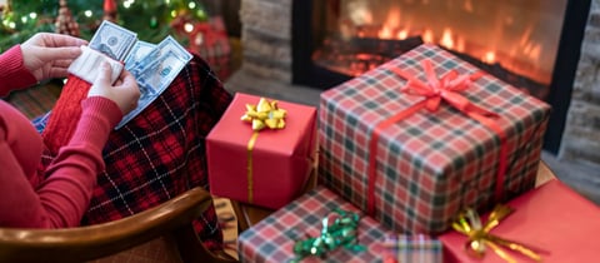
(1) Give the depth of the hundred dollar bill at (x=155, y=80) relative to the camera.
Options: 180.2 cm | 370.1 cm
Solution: 180.2 cm
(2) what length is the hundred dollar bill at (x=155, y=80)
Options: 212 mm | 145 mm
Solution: 145 mm
